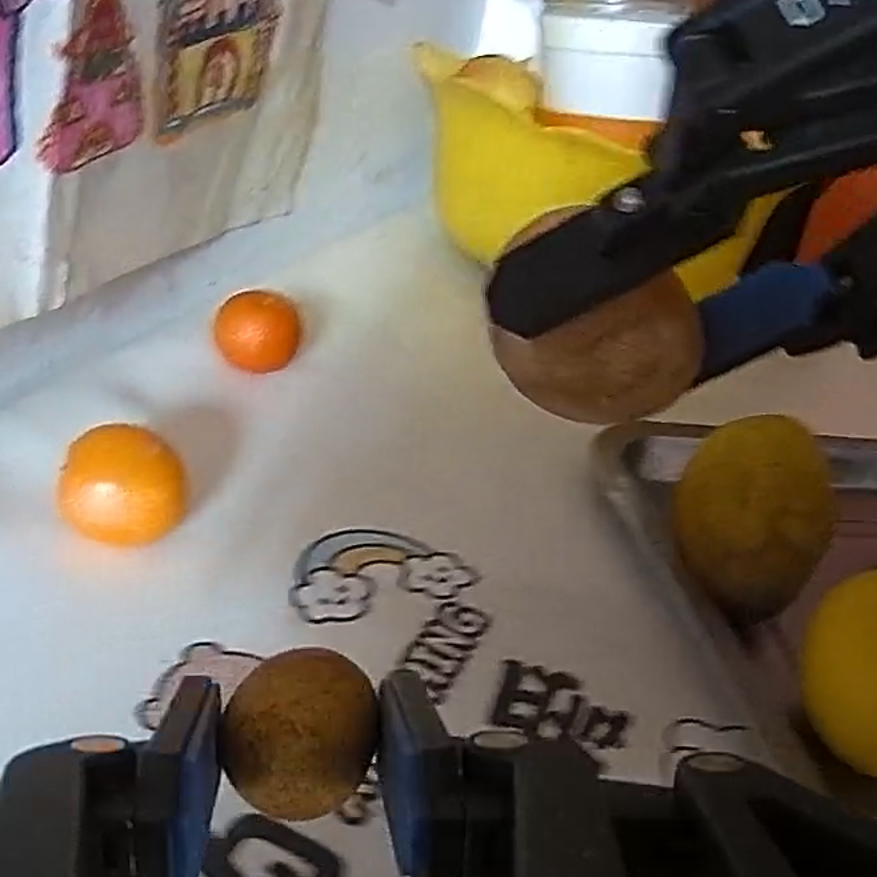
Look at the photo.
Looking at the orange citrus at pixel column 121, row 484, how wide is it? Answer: 3.4 centimetres.
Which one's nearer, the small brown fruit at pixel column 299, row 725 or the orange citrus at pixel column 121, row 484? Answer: The small brown fruit.
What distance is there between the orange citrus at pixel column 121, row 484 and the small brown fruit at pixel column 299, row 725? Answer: 13.2 centimetres.
